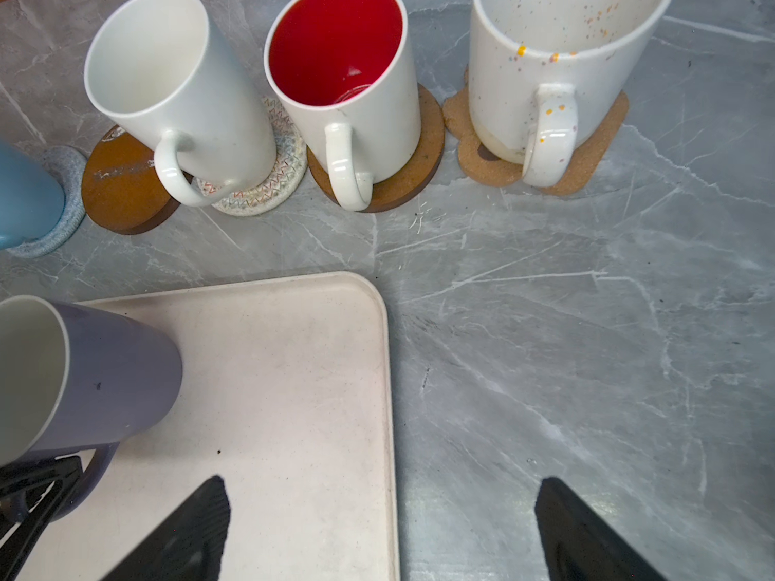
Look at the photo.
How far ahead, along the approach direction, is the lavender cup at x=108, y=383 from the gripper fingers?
10.0 centimetres
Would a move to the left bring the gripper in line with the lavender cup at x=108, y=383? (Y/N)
Y
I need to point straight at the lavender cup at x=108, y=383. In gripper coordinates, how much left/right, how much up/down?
left by 16.1 centimetres; down by 4.5 centimetres
